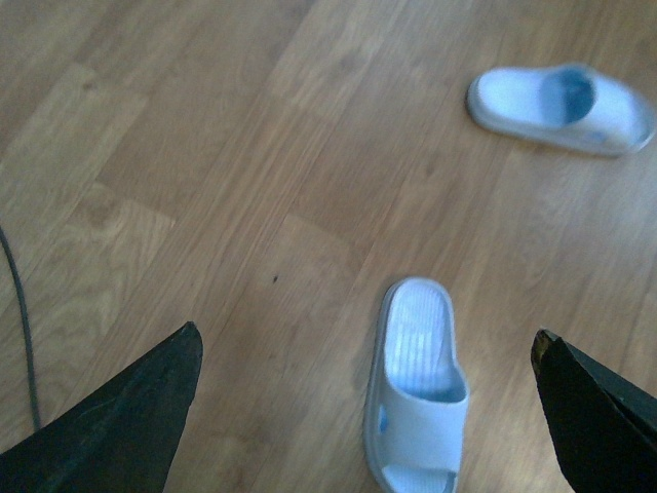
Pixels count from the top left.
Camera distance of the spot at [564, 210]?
about 54.7 cm
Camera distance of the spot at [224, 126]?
about 54.3 cm
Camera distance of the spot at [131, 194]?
about 51.1 cm
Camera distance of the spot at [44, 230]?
about 49.0 cm
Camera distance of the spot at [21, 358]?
about 44.7 cm
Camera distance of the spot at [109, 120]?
about 53.5 cm
